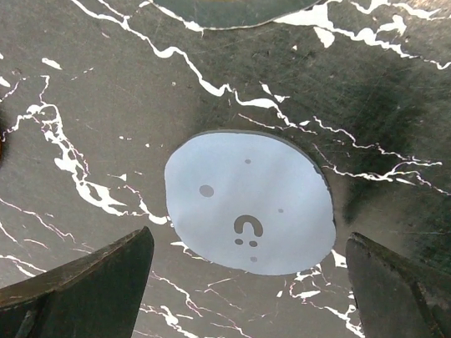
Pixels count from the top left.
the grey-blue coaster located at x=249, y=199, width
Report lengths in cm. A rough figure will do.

8 centimetres.

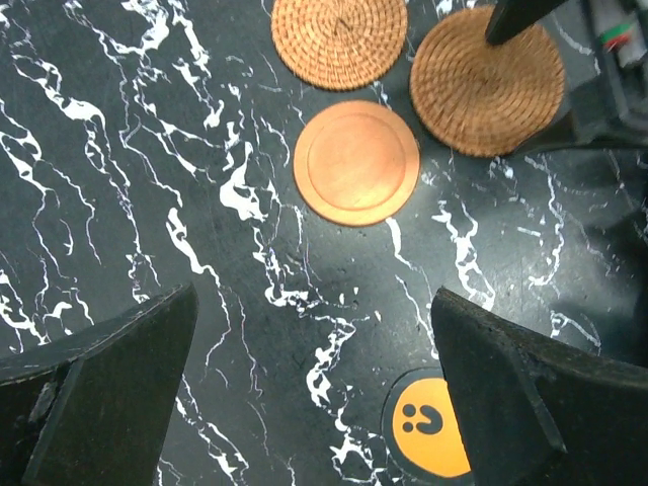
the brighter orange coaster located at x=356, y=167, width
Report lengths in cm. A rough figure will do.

9 centimetres.

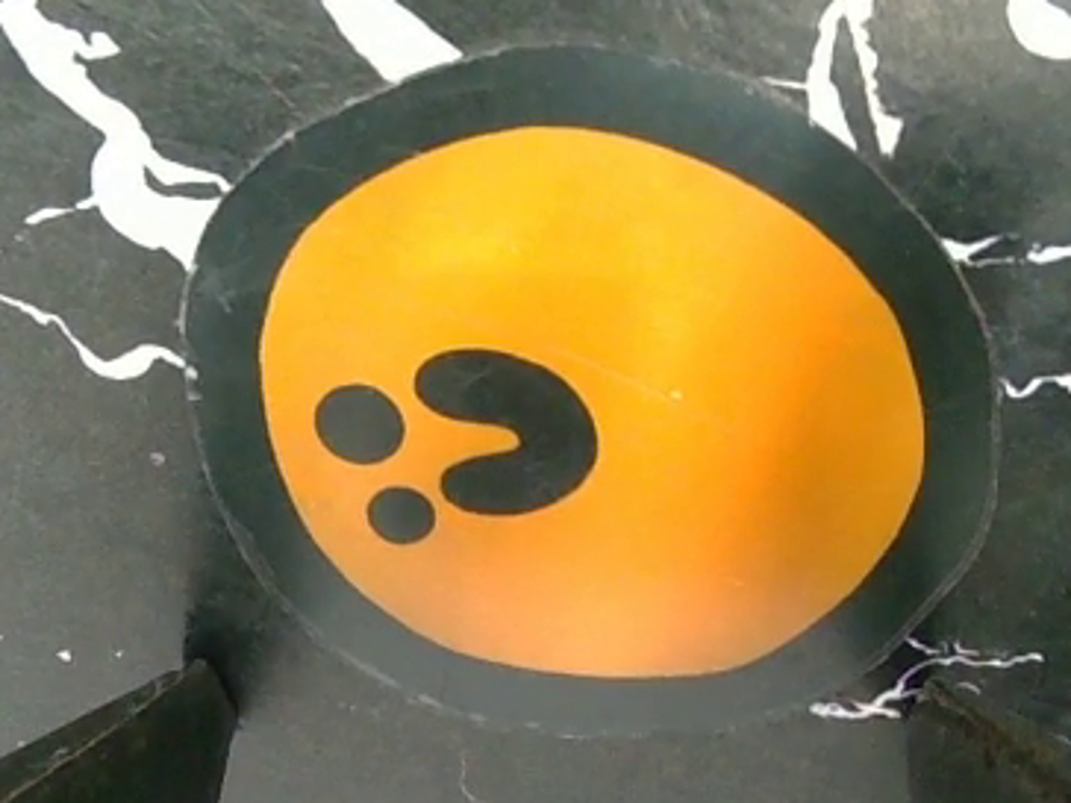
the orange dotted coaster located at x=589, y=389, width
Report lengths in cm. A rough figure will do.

9 centimetres.

